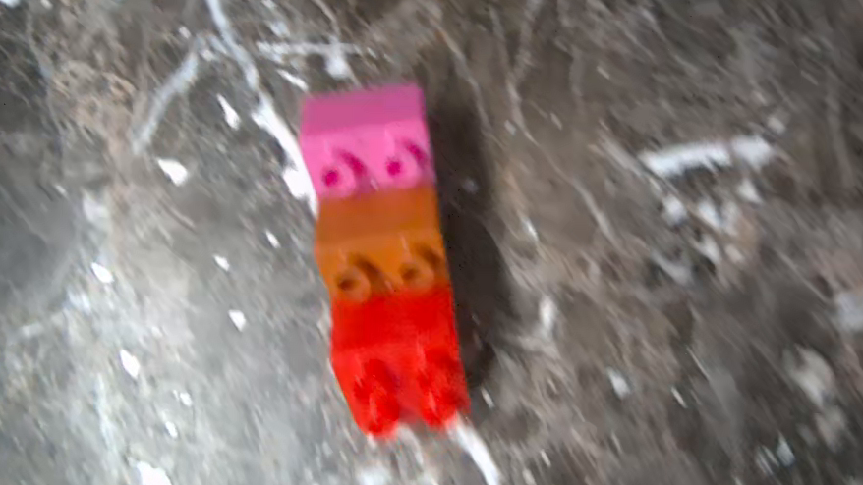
Operator: Is the orange brick @ (375, 232) more than 2 cm wide, edge to edge?
[A] Yes [B] No
Robot: A
Operator: Find the real distance, not the image one, between the orange brick @ (375, 232) and the pink brick @ (363, 129).
[A] 2.4 cm [B] 1.2 cm
Robot: A
Operator: distance from camera to the orange brick @ (375, 232)?
[A] 59.3 cm [B] 16.3 cm [C] 31.1 cm [D] 113.3 cm
Robot: B
